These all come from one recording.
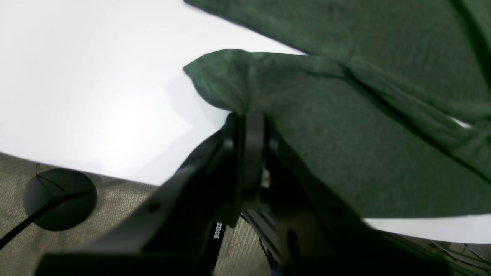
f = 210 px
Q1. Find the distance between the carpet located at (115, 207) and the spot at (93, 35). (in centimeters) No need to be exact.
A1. About 86 centimetres apart.

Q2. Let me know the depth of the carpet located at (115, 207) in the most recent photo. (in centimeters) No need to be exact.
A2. Roughly 79 centimetres from the viewpoint.

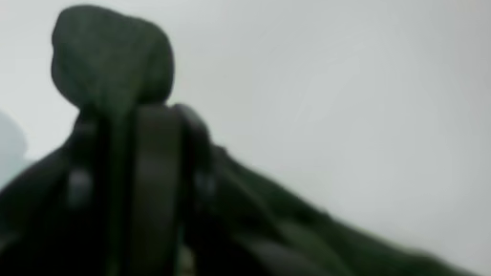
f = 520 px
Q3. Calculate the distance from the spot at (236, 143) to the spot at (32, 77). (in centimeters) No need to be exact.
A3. I'd say 7 centimetres.

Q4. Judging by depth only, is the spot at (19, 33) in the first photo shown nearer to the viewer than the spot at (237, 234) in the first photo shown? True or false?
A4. True

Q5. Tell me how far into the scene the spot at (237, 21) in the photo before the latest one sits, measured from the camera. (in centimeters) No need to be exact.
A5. Looks like 15 centimetres.

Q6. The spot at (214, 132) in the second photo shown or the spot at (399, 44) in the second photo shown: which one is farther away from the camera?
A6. I think the spot at (399, 44) in the second photo shown.

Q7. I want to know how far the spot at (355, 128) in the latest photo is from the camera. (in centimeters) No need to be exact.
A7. Depth: 21 centimetres.

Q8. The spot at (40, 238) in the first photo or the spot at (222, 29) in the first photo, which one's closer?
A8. Pretty sure it's the spot at (222, 29) in the first photo.

